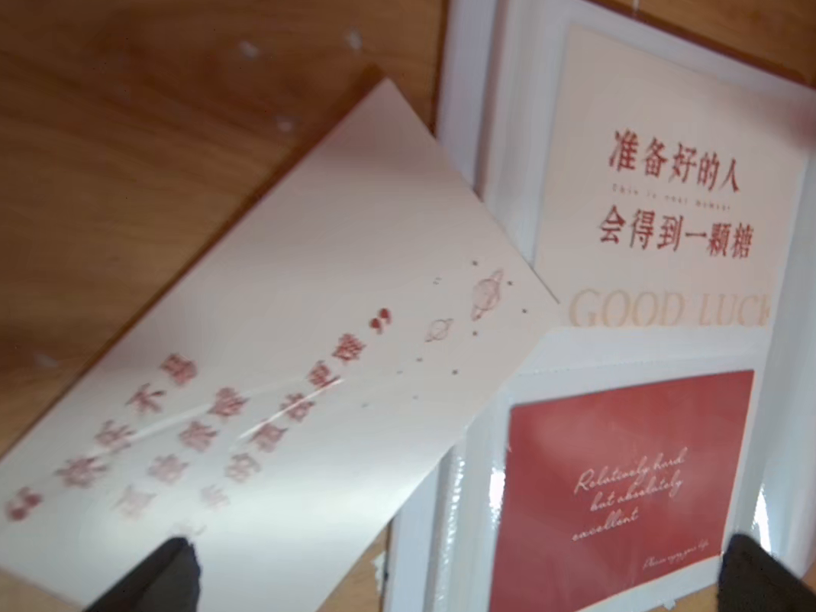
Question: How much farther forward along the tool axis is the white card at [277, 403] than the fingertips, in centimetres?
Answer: 4.9 cm.

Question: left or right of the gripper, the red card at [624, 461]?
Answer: Right.

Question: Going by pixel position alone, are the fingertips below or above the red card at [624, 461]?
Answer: Below.

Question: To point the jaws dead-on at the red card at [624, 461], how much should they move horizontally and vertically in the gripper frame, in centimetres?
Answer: 7.1 cm to the right, 7.5 cm down.

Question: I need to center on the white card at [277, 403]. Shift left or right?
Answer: Left.

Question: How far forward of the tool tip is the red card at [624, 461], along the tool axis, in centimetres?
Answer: 9.7 cm.

